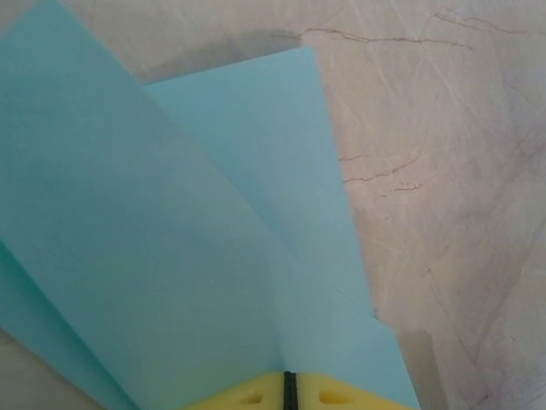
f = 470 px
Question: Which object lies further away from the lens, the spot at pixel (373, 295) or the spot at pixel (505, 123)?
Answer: spot at pixel (505, 123)

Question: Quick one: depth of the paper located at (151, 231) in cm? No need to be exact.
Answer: 7

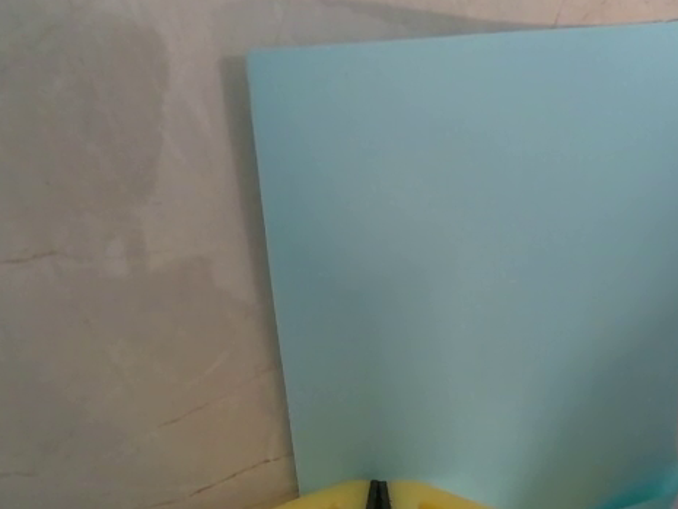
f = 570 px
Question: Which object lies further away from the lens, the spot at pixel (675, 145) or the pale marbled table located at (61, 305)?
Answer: spot at pixel (675, 145)

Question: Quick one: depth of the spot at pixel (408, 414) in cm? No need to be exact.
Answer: 9

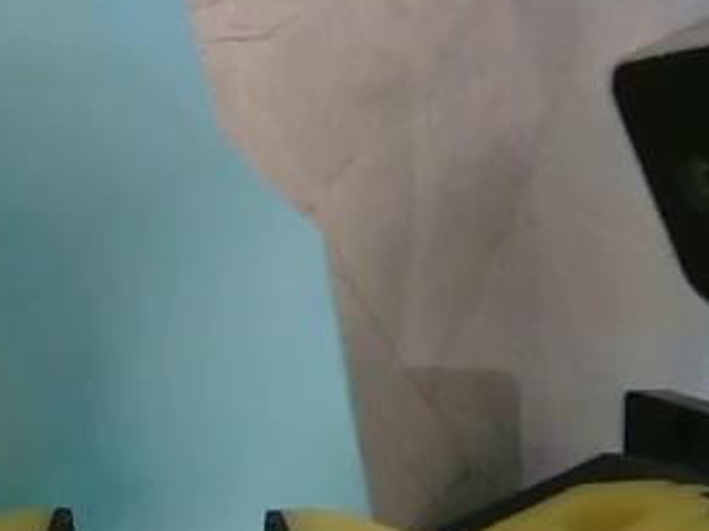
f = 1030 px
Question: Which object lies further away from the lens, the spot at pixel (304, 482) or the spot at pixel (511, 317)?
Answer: spot at pixel (511, 317)

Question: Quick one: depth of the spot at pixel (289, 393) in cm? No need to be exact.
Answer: 13

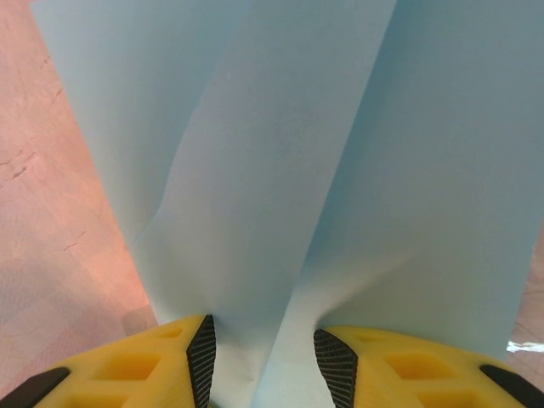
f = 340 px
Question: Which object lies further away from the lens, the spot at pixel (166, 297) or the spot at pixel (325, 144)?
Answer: spot at pixel (166, 297)

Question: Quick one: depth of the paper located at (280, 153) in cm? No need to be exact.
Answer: 6

